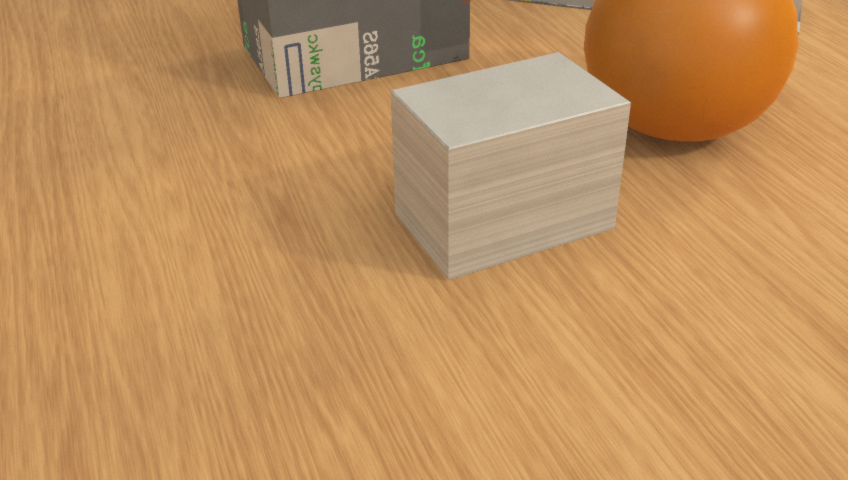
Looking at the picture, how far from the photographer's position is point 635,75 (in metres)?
0.355

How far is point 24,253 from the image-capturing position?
1.098 ft

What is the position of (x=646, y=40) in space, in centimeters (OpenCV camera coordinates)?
(8.3, -7.4, 34.8)

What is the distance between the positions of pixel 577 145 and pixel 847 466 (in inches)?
4.98

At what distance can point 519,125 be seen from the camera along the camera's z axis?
0.299m

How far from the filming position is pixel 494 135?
11.56 inches

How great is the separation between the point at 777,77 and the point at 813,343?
0.115m

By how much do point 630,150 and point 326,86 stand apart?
0.143 meters

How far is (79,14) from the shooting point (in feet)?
1.686

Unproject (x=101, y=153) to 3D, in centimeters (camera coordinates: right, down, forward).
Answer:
(-13.5, -3.6, 39.1)

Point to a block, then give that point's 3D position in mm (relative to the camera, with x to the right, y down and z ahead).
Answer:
(507, 161), at (27, -25, 301)

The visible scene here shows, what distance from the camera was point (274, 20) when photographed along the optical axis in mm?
407

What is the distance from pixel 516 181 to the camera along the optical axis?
30.7cm

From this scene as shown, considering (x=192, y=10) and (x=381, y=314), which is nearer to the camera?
(x=381, y=314)

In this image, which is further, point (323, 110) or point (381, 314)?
point (323, 110)

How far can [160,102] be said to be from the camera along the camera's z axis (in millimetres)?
428

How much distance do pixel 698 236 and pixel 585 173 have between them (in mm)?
52

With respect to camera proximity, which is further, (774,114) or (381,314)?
(774,114)
